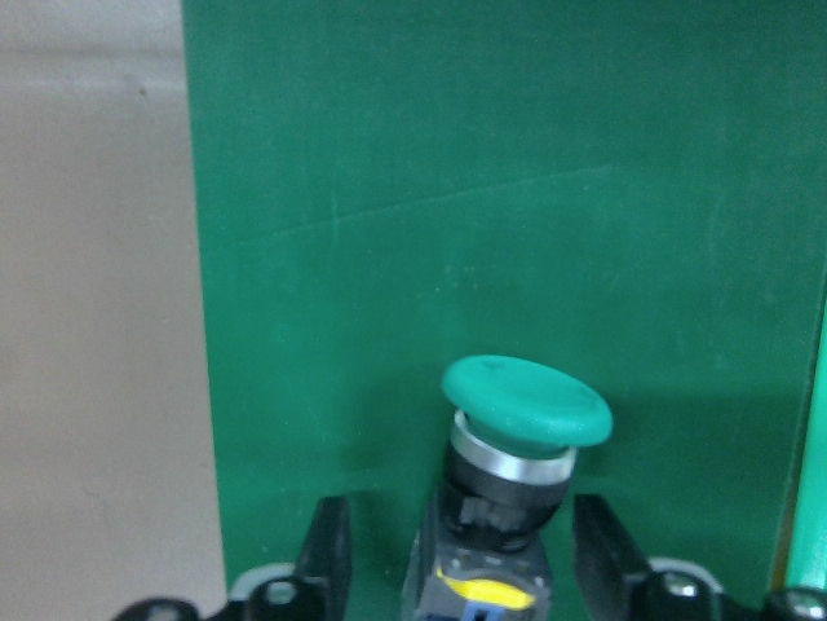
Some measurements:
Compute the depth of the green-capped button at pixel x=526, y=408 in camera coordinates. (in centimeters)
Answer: About 13.5 cm from the camera.
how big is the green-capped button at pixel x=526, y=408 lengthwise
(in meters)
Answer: That's around 0.040 m.
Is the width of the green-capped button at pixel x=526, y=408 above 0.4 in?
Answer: Yep.
